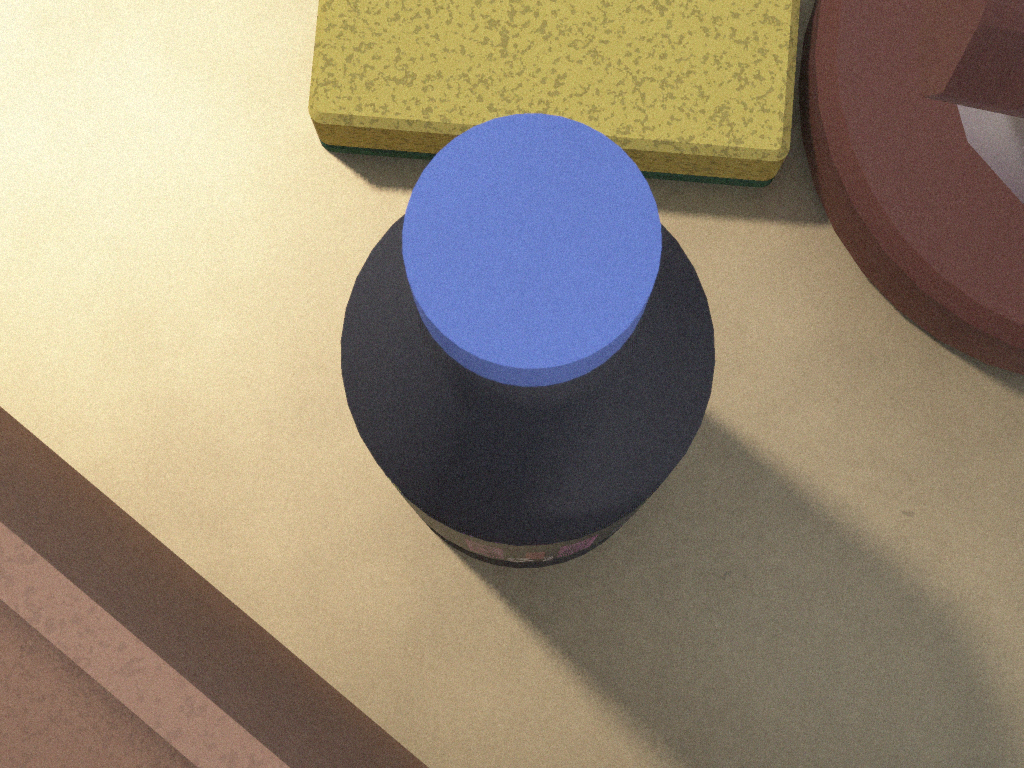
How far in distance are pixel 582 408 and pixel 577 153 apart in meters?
0.06

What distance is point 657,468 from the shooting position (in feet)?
1.06

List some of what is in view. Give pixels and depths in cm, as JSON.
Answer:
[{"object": "bottle", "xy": [528, 343], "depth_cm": 23.8}]

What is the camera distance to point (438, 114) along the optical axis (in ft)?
1.47

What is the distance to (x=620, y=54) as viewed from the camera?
44.9cm

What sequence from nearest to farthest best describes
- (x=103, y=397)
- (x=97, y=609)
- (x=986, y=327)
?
1. (x=97, y=609)
2. (x=986, y=327)
3. (x=103, y=397)

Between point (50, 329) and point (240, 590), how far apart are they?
7.4 centimetres

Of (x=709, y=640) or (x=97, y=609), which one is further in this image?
(x=709, y=640)

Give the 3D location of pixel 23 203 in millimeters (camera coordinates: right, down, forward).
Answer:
(-112, -41, 476)

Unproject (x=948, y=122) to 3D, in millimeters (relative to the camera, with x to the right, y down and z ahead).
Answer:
(93, -56, 441)

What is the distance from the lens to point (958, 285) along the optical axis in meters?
0.44

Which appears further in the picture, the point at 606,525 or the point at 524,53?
the point at 524,53

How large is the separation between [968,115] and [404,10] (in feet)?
0.40

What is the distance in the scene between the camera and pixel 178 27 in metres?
0.48

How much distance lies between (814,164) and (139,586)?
0.627 ft

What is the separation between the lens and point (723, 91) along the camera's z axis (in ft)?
1.47

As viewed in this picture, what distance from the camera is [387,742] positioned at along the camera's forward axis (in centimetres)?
43.9

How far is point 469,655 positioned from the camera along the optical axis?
1.518 feet
